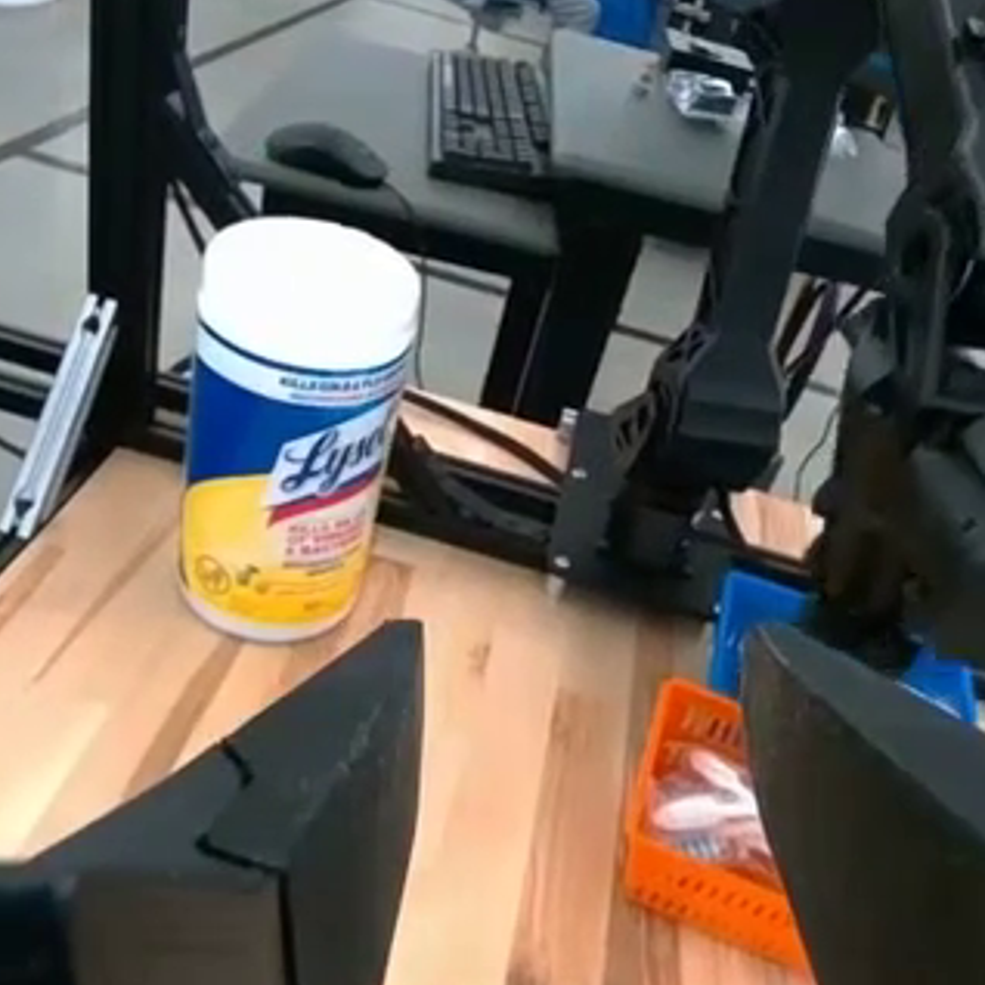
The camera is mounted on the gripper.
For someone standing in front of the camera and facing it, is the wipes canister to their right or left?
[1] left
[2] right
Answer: 2
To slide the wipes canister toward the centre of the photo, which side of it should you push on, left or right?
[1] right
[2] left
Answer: 2
